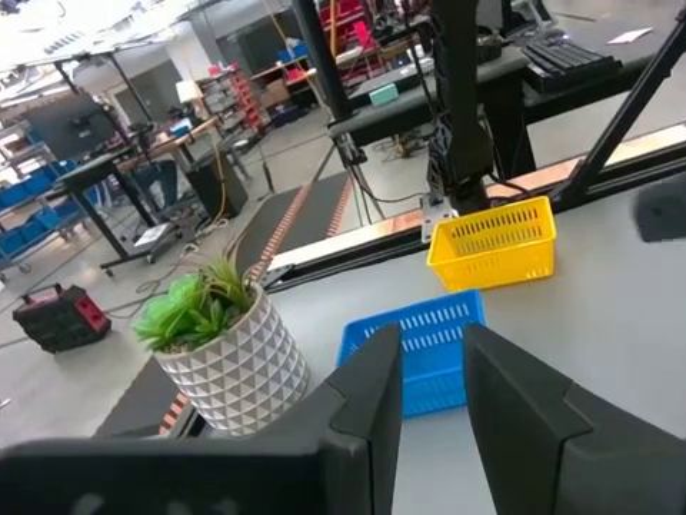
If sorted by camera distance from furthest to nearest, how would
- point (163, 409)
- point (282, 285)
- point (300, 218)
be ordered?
point (300, 218), point (163, 409), point (282, 285)

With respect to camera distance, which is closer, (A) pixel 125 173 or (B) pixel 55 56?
(A) pixel 125 173

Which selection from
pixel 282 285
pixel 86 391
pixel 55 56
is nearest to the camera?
pixel 282 285

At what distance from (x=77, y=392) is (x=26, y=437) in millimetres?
303

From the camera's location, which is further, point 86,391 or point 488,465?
point 86,391

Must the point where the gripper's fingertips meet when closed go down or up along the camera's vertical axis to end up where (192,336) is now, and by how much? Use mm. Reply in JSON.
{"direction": "down", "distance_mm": 60}

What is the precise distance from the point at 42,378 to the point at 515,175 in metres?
3.34

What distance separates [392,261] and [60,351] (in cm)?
347.5

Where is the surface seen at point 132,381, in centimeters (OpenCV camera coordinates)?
(-114.3, 67.7, 264.4)

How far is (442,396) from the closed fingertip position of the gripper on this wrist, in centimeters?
33.0

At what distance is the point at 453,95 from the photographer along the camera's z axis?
522 mm

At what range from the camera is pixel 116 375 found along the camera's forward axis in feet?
9.16

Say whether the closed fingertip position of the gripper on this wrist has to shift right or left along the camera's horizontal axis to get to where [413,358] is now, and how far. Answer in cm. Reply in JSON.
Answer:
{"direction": "right", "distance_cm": 5.7}

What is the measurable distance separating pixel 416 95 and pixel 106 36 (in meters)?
4.70

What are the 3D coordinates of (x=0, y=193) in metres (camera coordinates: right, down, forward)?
(-3.358, -0.628, 4.913)

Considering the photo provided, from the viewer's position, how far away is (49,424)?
2.65 m

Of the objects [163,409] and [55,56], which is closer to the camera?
[163,409]

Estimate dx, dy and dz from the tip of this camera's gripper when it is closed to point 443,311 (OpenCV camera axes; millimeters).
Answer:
(87, 37, 380)

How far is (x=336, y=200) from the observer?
138.49 inches

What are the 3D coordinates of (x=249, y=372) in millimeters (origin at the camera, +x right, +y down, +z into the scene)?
(-95, 119, 488)

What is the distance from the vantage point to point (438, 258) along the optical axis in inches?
23.03

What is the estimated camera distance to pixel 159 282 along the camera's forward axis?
3.78 metres

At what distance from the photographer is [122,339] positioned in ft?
10.41

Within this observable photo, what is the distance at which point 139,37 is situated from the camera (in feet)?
15.28

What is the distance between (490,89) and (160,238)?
376.1 cm

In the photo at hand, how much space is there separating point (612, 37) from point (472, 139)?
0.74 m

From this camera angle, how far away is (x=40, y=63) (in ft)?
14.99
